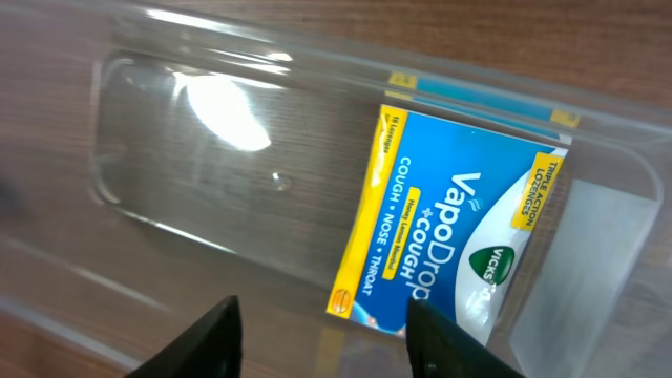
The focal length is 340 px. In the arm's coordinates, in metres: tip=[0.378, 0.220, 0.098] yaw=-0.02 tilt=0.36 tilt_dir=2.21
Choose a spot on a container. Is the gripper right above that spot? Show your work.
Container: at (131, 166)
Where the gripper would land: (367, 238)
Offset right in the picture ≈ -0.170 m
Offset up in the picture ≈ 0.028 m
Picture right, in the arm's axes = (cos(yaw), sin(yaw)) = (cos(-0.02), sin(-0.02)) = (1.000, -0.020)
Picture up, in the arm's axes = (-sin(yaw), cos(yaw)) = (0.020, 1.000)
Move = offset right × picture right + offset up × picture up = -0.170 × (1.000, -0.020) + 0.028 × (0.020, 1.000) = (-0.169, 0.031) m
Target = tip + move = (0.378, 0.220) + (-0.169, 0.031) = (0.209, 0.251) m
Distance to move = √((-0.169)² + 0.031²) = 0.172 m
Lined up (within 0.02 m)? 0.172 ≥ 0.02, so no
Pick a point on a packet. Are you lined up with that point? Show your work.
Packet: at (460, 177)
Where the gripper would land: (367, 238)
Offset right in the picture ≈ 0.041 m
Offset up in the picture ≈ 0.031 m
Picture right, in the arm's axes = (cos(yaw), sin(yaw)) = (cos(-0.02), sin(-0.02)) = (1.000, -0.020)
Picture up, in the arm's axes = (-sin(yaw), cos(yaw)) = (0.020, 1.000)
Move = offset right × picture right + offset up × picture up = 0.041 × (1.000, -0.020) + 0.031 × (0.020, 1.000) = (0.042, 0.030) m
Target = tip + move = (0.378, 0.220) + (0.042, 0.030) = (0.420, 0.250) m
Distance to move = √(0.042² + 0.030²) = 0.052 m
Lined up (within 0.02 m)? 0.052 ≥ 0.02, so no
